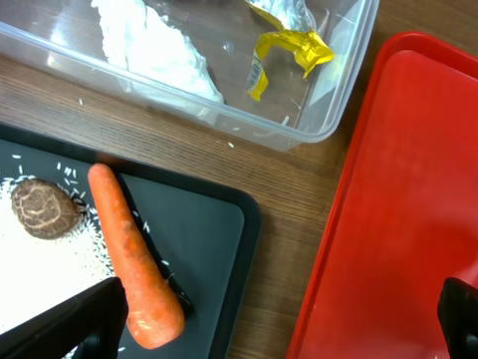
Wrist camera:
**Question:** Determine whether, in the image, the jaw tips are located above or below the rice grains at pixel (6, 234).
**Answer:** below

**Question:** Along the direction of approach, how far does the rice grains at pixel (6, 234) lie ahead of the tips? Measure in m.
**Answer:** approx. 0.133 meters

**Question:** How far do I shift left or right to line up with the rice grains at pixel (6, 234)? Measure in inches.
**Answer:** 8.5 inches left

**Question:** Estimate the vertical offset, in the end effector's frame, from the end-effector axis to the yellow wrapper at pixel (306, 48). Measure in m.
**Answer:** 0.052 meters up

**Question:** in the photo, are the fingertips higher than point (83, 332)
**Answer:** yep

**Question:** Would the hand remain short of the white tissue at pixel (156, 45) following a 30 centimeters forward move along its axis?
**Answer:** nope

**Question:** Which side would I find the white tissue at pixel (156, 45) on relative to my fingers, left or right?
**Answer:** left

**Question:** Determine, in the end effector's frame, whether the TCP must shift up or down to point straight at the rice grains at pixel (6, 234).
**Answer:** down

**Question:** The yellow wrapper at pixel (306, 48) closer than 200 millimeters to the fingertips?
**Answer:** nope

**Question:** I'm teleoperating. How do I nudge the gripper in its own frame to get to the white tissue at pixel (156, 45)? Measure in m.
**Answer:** 0.097 meters left, 0.057 meters up, 0.191 meters forward

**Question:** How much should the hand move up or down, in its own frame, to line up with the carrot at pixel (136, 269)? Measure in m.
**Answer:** 0.094 meters down

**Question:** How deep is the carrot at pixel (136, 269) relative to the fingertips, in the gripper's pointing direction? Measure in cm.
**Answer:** approx. 11.6 centimeters

